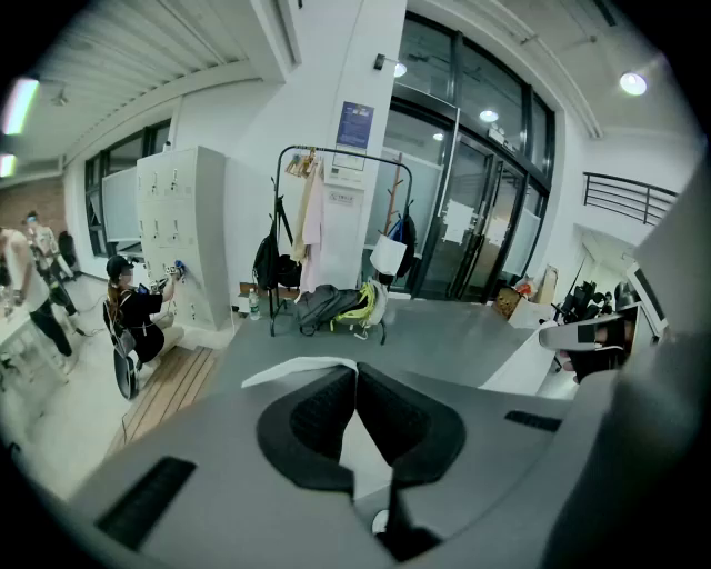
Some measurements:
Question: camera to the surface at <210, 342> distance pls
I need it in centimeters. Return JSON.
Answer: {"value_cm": 144.3}

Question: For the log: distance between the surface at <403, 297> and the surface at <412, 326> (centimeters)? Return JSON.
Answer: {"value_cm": 64.7}

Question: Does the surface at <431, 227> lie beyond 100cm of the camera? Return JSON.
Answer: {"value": true}

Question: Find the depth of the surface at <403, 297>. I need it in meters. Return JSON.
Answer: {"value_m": 2.503}

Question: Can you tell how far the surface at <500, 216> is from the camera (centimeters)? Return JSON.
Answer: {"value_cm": 206.7}

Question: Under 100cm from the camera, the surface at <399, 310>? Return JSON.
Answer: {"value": false}

